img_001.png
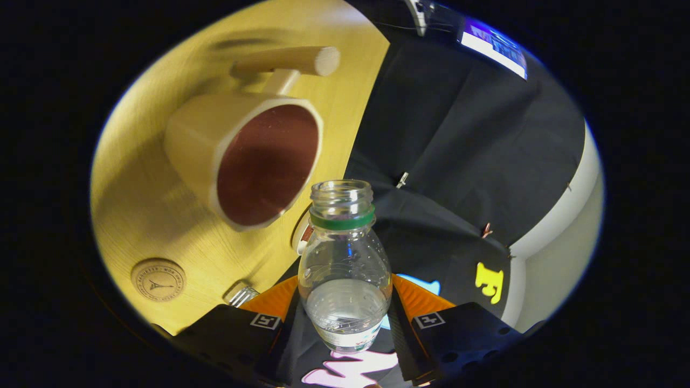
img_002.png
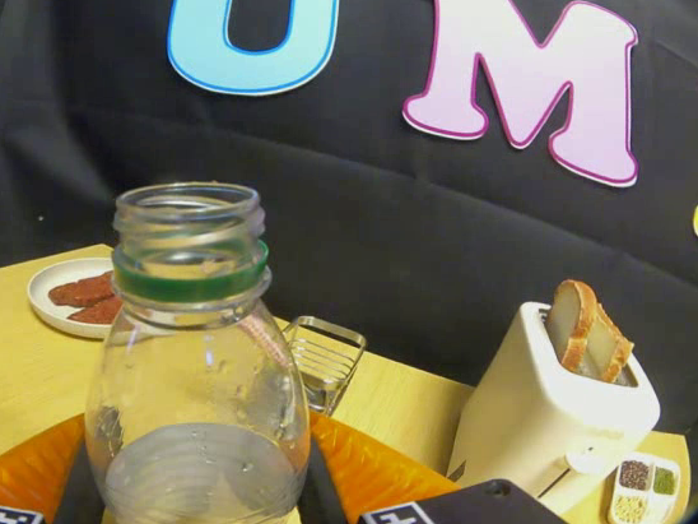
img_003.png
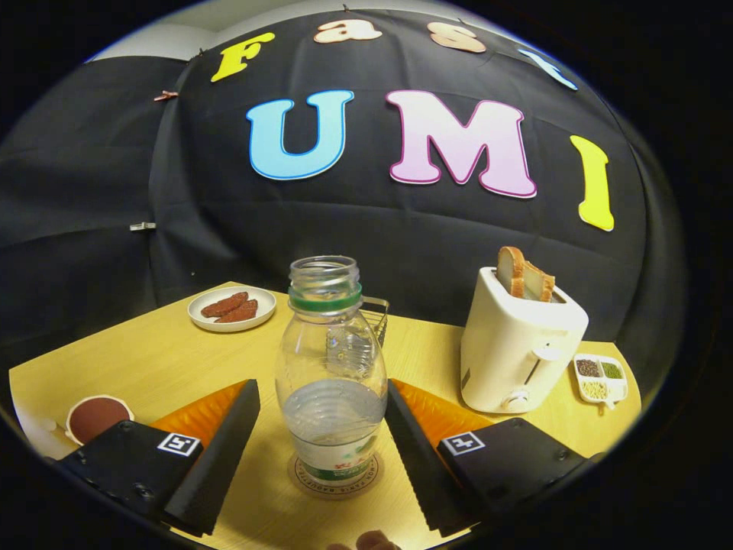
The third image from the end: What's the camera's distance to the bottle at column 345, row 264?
Approximately 9.3 cm
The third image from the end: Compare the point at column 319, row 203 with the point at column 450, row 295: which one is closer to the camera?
The point at column 319, row 203
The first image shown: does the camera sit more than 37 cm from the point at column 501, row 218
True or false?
True
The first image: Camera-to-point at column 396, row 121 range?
Approximately 88.4 cm
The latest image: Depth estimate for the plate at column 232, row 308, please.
Approximately 46.5 cm
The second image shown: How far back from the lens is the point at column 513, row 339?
Approximately 35.3 cm
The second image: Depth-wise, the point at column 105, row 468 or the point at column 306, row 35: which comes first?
The point at column 105, row 468
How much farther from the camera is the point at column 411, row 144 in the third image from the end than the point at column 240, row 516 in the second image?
83.8 cm
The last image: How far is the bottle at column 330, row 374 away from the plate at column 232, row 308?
Approximately 45.8 cm
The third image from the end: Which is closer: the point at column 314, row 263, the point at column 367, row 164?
The point at column 314, row 263
